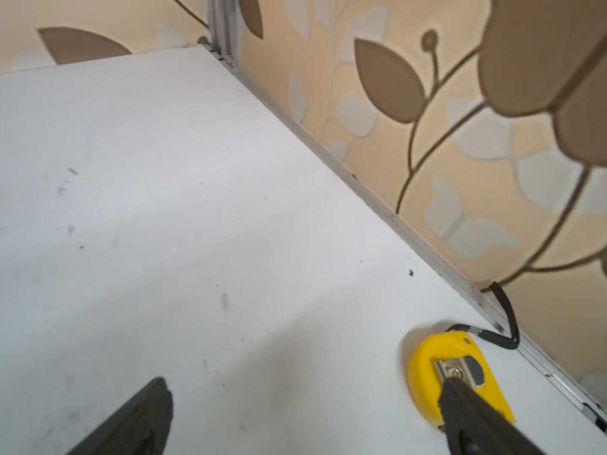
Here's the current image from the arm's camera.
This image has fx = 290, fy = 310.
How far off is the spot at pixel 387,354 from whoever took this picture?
21.0 cm

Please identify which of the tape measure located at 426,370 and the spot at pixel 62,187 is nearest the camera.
The tape measure located at 426,370

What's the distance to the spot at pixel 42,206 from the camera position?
24.4 cm

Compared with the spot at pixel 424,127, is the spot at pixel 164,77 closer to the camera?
No

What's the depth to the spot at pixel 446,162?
26.4 cm

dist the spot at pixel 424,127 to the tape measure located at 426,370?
19.8 cm

